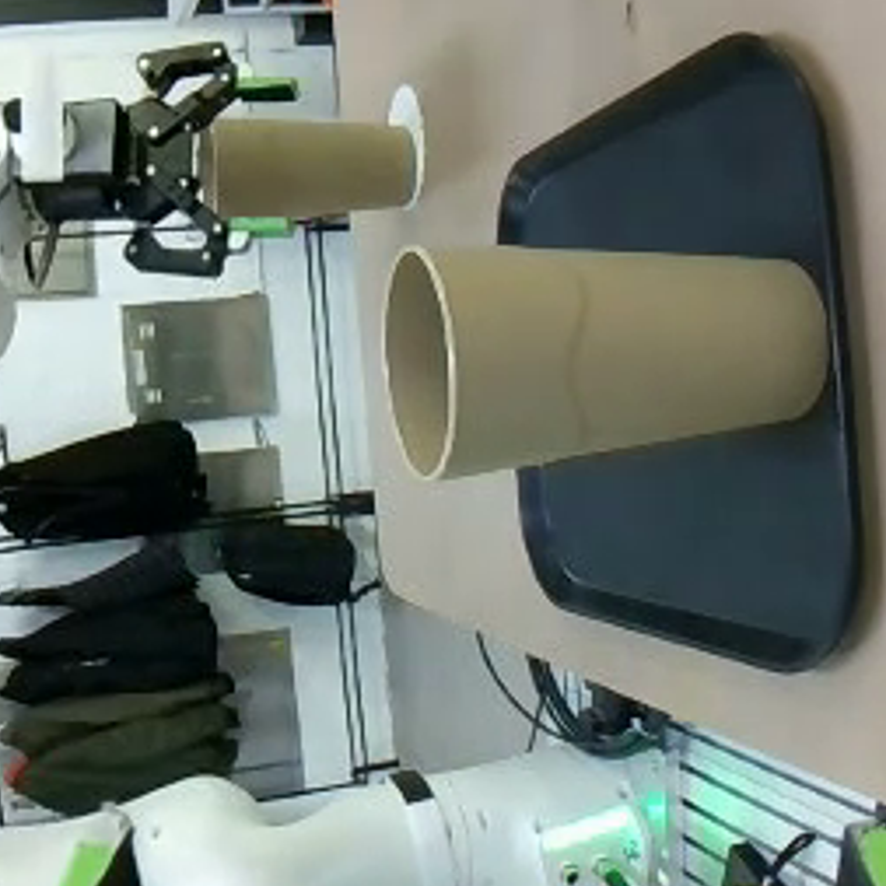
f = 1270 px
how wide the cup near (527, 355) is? Something like 0.071 meters.
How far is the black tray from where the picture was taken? Somewhere near 0.582 meters.
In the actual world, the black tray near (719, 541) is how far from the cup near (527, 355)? Somewhere around 0.195 meters.
